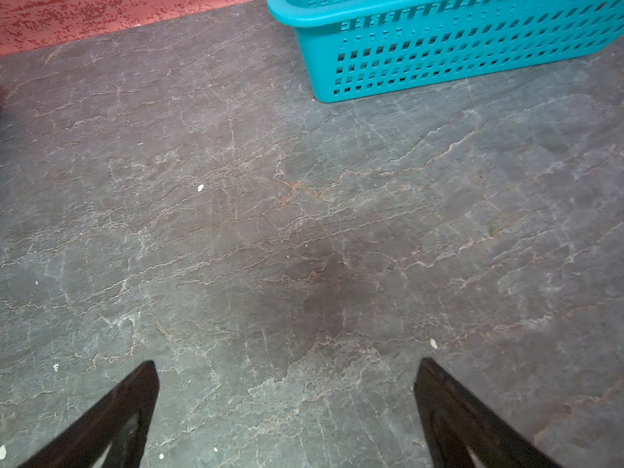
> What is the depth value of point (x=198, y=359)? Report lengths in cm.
19.5 cm
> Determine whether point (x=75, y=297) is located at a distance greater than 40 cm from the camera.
no
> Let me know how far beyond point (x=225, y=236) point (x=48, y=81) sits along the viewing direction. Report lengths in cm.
8.7 cm
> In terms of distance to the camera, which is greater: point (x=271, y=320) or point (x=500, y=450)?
point (x=271, y=320)
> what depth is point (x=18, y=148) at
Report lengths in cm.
27.8 cm
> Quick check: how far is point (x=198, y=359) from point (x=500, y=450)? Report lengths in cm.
18.8 cm
